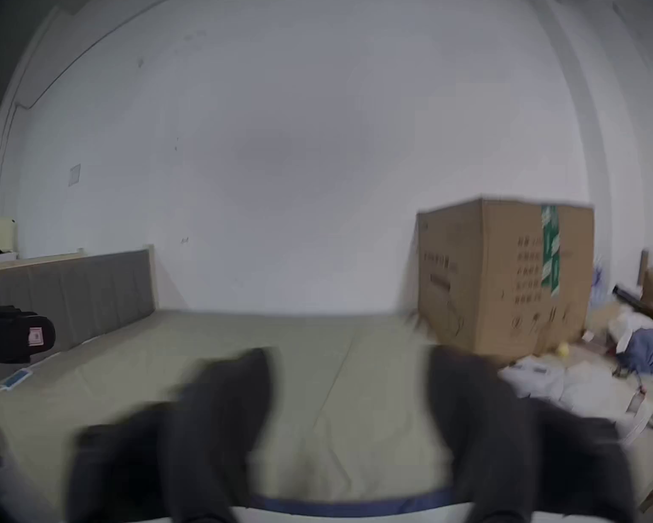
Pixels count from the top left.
depth at point (545,320) (millimetres): 541
sensor-to-point (376,105) distance (millimetres): 1075
point (223,179) depth (millimetres): 1176
